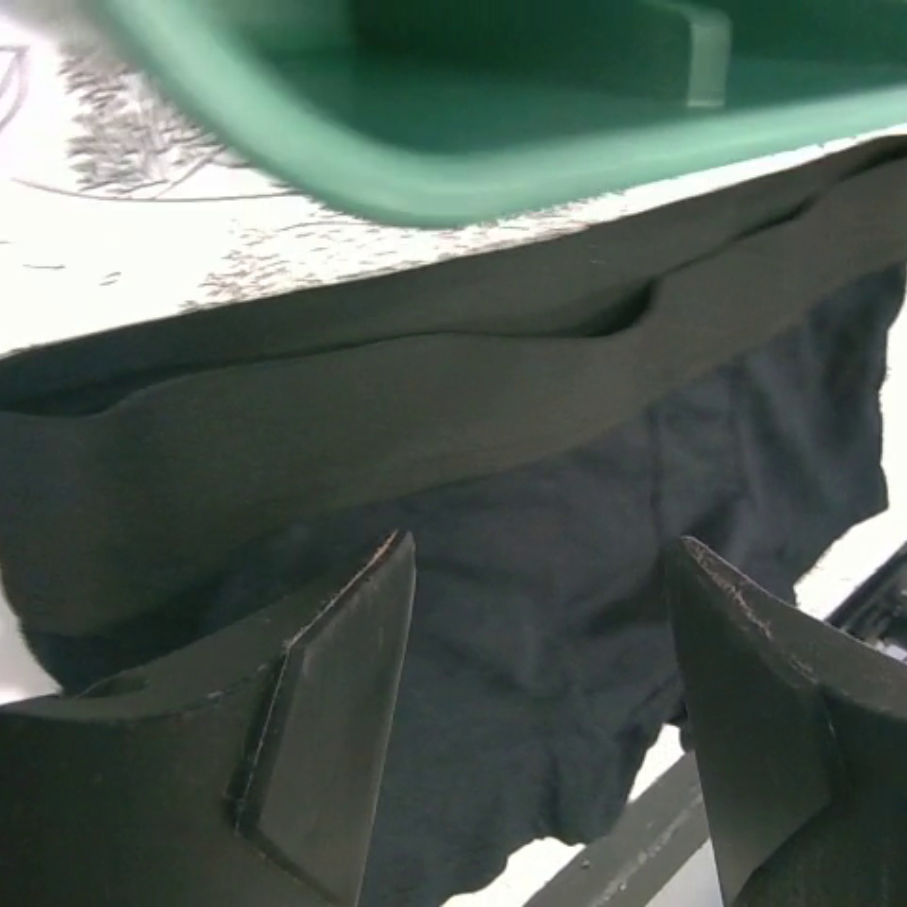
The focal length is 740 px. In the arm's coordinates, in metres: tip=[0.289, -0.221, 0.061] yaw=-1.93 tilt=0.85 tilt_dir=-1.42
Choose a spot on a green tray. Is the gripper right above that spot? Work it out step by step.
Green tray: at (603, 70)
Where the gripper would land: (418, 477)
Gap right in the image ≈ -0.012 m (as if seen from straight overhead; perspective puts the point's pixel right of the landing spot)
Gap up in the image ≈ 0.086 m
Image right, in the arm's axes = (cos(yaw), sin(yaw)) = (cos(-1.93), sin(-1.93)) = (-0.352, -0.936)
Image up, in the arm's axes = (-sin(yaw), cos(yaw)) = (0.936, -0.352)
Move = gap right × image right + gap up × image up = -0.012 × (-0.352, -0.936) + 0.086 × (0.936, -0.352) = (0.085, -0.019) m
Target = tip + move = (0.289, -0.221) + (0.085, -0.019) = (0.374, -0.240) m
Distance to move = √(0.085² + (-0.019)²) = 0.087 m
Lined up (within 0.02 m)? 0.087 ≥ 0.02, so no
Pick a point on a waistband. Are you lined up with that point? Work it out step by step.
Waistband: at (136, 452)
Where the gripper would land: (418, 477)
Gap right in the image ≈ -0.057 m
Gap up in the image ≈ 0.029 m
Image right, in the arm's axes = (cos(yaw), sin(yaw)) = (cos(-1.93), sin(-1.93)) = (-0.352, -0.936)
Image up, in the arm's axes = (-sin(yaw), cos(yaw)) = (0.936, -0.352)
Move = gap right × image right + gap up × image up = -0.057 × (-0.352, -0.936) + 0.029 × (0.936, -0.352) = (0.047, 0.043) m
Target = tip + move = (0.289, -0.221) + (0.047, 0.043) = (0.336, -0.178) m
Distance to move = √(0.047² + 0.043²) = 0.064 m
Lined up (within 0.02 m)? 0.064 ≥ 0.02, so no
